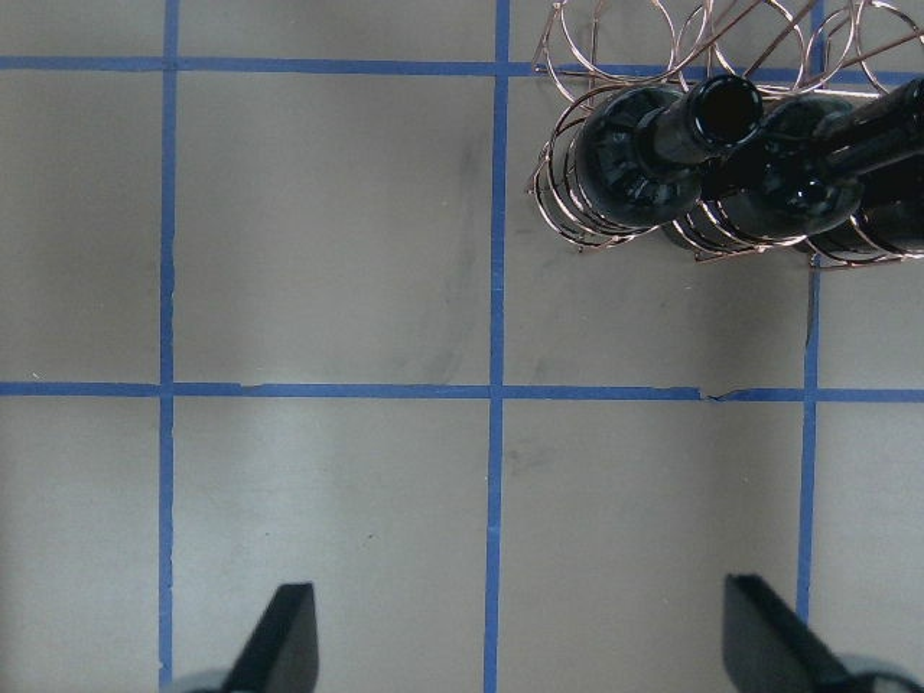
### In this picture, the bottle at (787, 186) is left of the gripper or right?
Right

### Along the gripper's pointing direction, would the bottle at (787, 186) lie beyond a 0.08 m advance? Yes or no?
Yes

